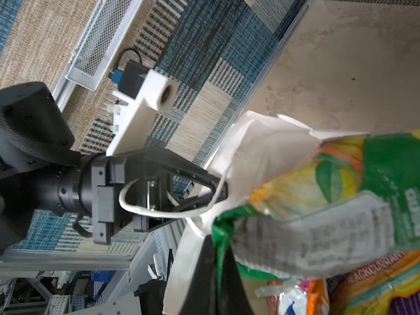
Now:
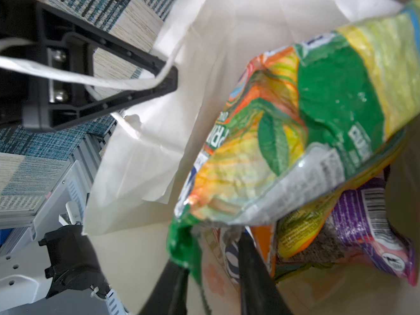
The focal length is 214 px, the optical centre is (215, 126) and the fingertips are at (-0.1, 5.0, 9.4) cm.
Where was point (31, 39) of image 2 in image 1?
[139, 176]
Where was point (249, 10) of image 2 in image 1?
[281, 130]
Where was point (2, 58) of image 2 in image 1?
[127, 205]
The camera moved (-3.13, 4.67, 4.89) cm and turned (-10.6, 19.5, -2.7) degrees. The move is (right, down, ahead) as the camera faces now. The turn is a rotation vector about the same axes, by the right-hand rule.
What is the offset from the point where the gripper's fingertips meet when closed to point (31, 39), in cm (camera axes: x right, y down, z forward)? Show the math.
Match in image 1: (139, 176)
Lens distortion: small, but non-square pixels can throw off triangulation
Estimated depth ≈ 11.1 cm
Right of the camera ≈ -9.5 cm
Down from the camera ≈ -4.3 cm
Offset = (right, down, depth) - fingertips = (-9.5, -4.3, 11.1) - (-0.1, 5.0, 9.4) = (-9.4, -9.3, 1.7) cm
Between the fingers? no
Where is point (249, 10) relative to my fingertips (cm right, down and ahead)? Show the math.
Match in image 1: (281, 130)
Lens distortion: small, but non-square pixels can throw off triangulation
Estimated depth ≈ 15.6 cm
Right of the camera ≈ 2.5 cm
Down from the camera ≈ -7.9 cm
Offset = (right, down, depth) - fingertips = (2.5, -7.9, 15.6) - (-0.1, 5.0, 9.4) = (2.6, -12.9, 6.2) cm
Between the fingers? no
